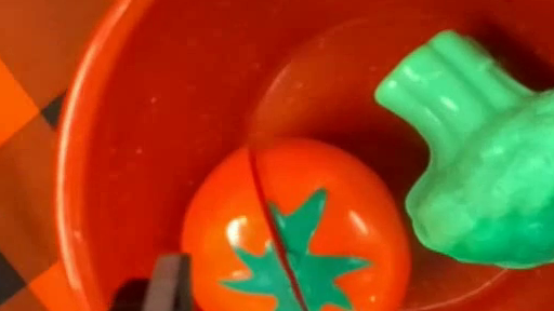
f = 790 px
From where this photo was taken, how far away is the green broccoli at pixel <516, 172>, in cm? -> approx. 18 cm
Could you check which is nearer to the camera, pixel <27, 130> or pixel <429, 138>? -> pixel <429, 138>
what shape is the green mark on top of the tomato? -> like a star
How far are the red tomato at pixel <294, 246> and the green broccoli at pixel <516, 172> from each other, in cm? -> approx. 5 cm
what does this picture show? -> a close-up of a shiny red bowl holding a toy tomato with a split line across it and a green toy broccoli, on an orange and black checked surface.
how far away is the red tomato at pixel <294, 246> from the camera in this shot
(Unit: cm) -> approx. 19 cm
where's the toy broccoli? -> it's in the red bowl, next to the toy tomato.
